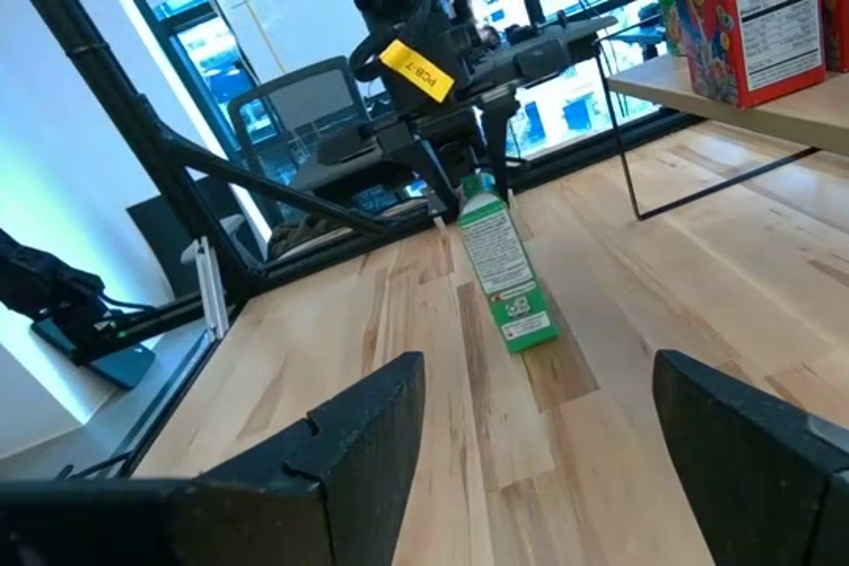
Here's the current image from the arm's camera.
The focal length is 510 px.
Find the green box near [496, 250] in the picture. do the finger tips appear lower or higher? The finger tips are lower in the picture.
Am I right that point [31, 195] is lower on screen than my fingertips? No.
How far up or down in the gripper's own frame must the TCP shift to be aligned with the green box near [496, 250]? Move 50 millimetres down.
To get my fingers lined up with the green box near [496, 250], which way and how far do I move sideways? From here, 12 millimetres to the left.
